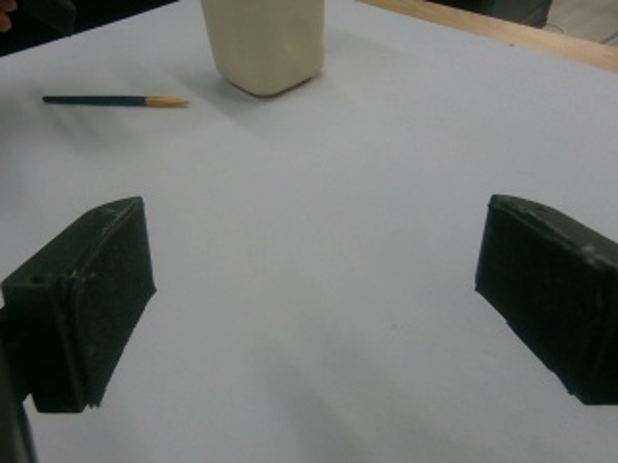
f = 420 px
| sensor-to-point column 84, row 234 distance (cm) | 7.8 |
| point column 371, row 309 distance from lens (cm) | 20.7 |
| range point column 39, row 105 to point column 84, row 234 (cm) | 38.9 |
| point column 528, row 66 → point column 371, row 309 length (cm) | 29.1 |
| point column 528, row 66 depth (from camera) (cm) | 37.2 |
